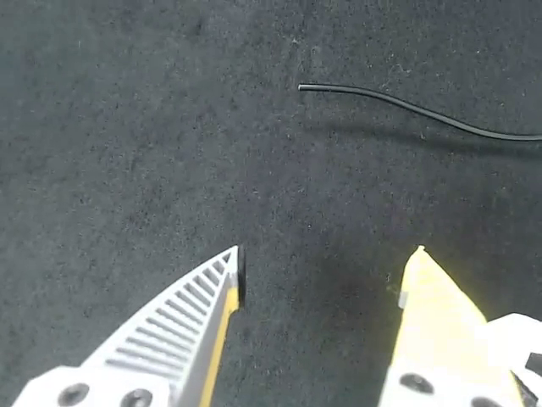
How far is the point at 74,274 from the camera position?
18.5 cm

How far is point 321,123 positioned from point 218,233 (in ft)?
0.250

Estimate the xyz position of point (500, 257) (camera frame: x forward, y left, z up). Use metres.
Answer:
(0.193, -0.119, -0.029)

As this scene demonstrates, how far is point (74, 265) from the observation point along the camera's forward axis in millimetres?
185

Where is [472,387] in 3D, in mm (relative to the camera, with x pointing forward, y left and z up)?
(73, -40, -35)

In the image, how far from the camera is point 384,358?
186 mm

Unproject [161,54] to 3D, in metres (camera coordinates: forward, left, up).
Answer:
(0.198, 0.051, 0.074)

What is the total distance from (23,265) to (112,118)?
82mm

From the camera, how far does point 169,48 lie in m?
0.199

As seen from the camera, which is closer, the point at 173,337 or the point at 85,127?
the point at 173,337

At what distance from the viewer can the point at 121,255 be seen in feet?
0.612

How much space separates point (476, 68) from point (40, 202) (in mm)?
232

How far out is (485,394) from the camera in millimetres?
71

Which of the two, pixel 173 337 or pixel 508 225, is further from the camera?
pixel 508 225

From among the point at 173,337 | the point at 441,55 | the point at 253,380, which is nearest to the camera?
the point at 173,337

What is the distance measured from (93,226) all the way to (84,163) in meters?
0.032

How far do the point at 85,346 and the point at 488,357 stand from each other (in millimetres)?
167

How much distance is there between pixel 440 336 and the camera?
9.2 centimetres

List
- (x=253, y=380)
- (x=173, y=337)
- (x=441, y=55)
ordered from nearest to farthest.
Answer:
(x=173, y=337) < (x=253, y=380) < (x=441, y=55)

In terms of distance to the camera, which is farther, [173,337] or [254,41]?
[254,41]

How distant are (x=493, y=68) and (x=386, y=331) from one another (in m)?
0.147

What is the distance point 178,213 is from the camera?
0.622ft

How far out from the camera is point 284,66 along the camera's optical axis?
20.0cm
